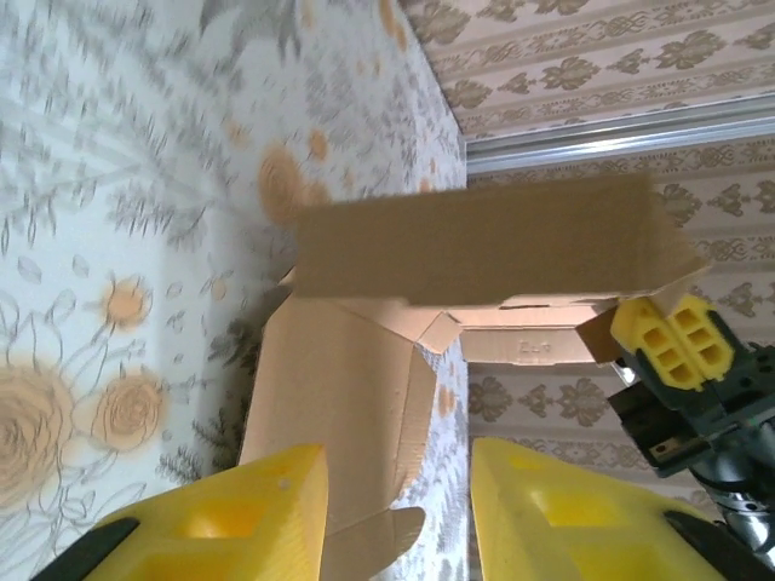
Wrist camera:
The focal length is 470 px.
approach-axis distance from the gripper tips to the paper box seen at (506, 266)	8.4 centimetres
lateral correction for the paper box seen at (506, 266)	right by 3.8 centimetres
